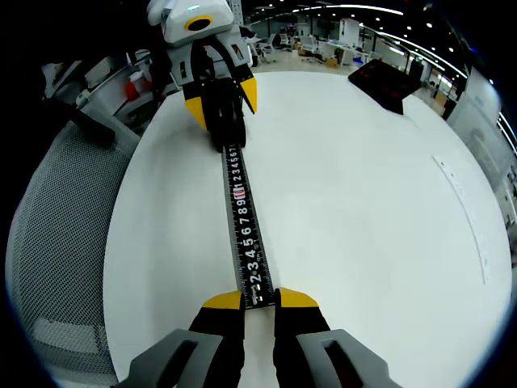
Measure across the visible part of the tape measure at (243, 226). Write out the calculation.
True size ~ 2.5 cm
Endpoints: (230, 229), (258, 223)
Size in pixels = sqrt((258 - 230)**2 + (229 - 223)**2) = 29 px
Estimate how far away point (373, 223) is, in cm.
15.0
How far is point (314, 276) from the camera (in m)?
0.13
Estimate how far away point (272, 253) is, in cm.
14.3
